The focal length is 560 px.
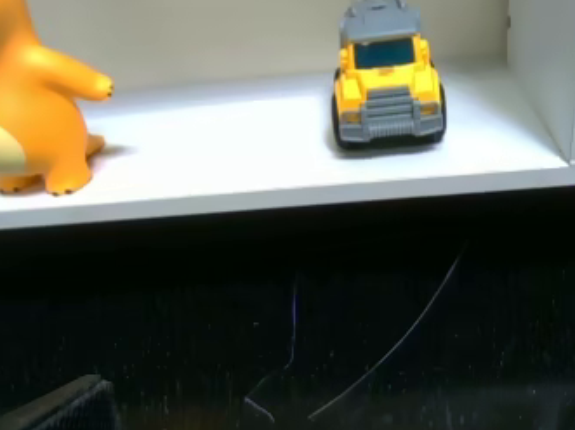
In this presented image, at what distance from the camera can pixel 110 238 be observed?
0.49m

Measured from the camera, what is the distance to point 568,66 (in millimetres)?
271

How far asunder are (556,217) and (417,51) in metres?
0.19

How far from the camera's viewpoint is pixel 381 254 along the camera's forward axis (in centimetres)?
40.4

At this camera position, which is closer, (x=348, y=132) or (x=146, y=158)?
(x=348, y=132)

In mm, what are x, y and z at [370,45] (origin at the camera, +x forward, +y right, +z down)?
(305, 46, -91)

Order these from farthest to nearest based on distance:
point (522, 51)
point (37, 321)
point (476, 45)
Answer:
point (476, 45)
point (37, 321)
point (522, 51)

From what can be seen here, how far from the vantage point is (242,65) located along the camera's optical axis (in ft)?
1.58

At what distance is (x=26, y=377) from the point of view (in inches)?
13.96

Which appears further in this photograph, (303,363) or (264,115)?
(264,115)

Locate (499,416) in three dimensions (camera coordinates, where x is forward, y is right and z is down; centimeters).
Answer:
(26.5, 10.6, 10.1)

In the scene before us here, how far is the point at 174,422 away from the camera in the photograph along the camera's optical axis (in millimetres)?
302

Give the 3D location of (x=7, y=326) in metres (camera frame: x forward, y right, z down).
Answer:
(0.403, -0.189, 0.077)

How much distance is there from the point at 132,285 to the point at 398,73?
24.5 cm

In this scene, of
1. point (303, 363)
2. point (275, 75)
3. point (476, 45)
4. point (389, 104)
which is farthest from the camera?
point (275, 75)

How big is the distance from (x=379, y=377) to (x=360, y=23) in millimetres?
197

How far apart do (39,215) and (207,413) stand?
0.15 m

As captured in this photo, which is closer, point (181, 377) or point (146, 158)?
point (181, 377)

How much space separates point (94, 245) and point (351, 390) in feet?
0.91

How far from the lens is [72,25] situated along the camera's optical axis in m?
0.48

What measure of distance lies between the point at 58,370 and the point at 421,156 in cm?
25.2

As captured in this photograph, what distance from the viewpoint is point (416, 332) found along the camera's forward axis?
0.33m

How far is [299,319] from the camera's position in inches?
14.03
